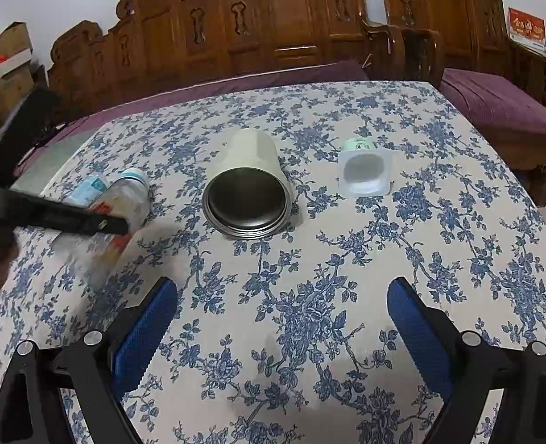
Between the surface at 432,299 and the surface at 346,239, what's closest to the camera? Answer in a sentence. In the comparison between the surface at 432,299 and the surface at 346,239, the closer to the camera is the surface at 432,299.
If I'm looking through this camera, how far away is the small green-and-white cup seen at 362,169? Report lengths in inches. Answer in a sentence. In camera coordinates, the small green-and-white cup seen at 362,169 has a depth of 12.0 inches.
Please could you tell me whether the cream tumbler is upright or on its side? On its side
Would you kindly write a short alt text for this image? Cups and a bottle on a blue-and-white floral tablecloth, seen from a gripper's camera.
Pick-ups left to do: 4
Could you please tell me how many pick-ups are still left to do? There are 4 pick-ups left to do.
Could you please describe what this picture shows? A gripper reaches over a table with a blue floral cover, where a cream tumbler, a small white-and-green cup and a clear bottle can be seen, with carved wooden seating behind.
